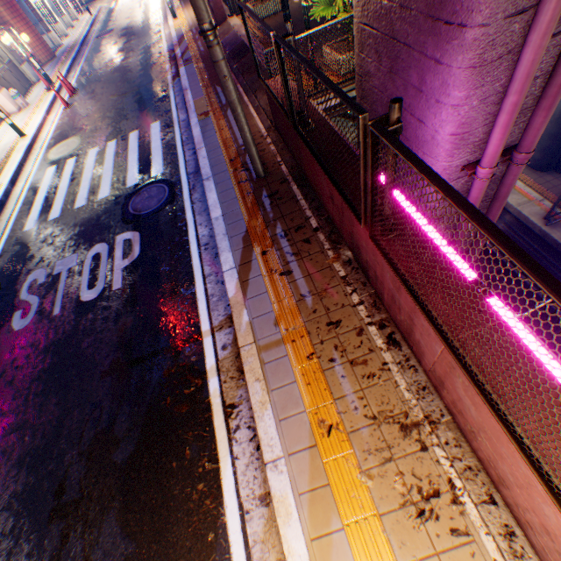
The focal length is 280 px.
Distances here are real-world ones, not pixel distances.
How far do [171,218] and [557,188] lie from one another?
14.1m

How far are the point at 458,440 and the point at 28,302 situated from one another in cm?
762

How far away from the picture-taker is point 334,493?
2707 mm

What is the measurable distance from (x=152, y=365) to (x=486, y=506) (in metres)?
4.18

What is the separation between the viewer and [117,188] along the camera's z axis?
7441mm

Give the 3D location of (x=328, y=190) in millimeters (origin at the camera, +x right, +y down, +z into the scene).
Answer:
(684, -1286, 4016)

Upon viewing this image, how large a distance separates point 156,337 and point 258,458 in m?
2.43

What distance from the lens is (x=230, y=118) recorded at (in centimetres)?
751

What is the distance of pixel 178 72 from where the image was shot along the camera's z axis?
1127 centimetres

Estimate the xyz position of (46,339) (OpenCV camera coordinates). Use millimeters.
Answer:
(-4252, 1073, 5086)

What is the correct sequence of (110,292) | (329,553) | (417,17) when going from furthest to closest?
(110,292) > (417,17) > (329,553)

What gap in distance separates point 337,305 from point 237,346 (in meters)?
1.55

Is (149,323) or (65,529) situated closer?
(65,529)

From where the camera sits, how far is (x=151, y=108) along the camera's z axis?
9.95 meters

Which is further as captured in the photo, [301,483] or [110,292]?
[110,292]

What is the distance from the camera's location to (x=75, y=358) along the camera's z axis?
15.3 ft

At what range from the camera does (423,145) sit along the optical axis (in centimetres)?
425

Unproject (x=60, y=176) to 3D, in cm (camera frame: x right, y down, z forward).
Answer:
(-683, -323, 873)

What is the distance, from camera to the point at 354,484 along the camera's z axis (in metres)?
2.70

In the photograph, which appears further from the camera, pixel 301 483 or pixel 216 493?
pixel 216 493

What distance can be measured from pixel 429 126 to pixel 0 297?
8.87m

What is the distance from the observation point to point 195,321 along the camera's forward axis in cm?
448

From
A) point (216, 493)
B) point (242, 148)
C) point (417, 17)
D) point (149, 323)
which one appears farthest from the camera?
point (242, 148)
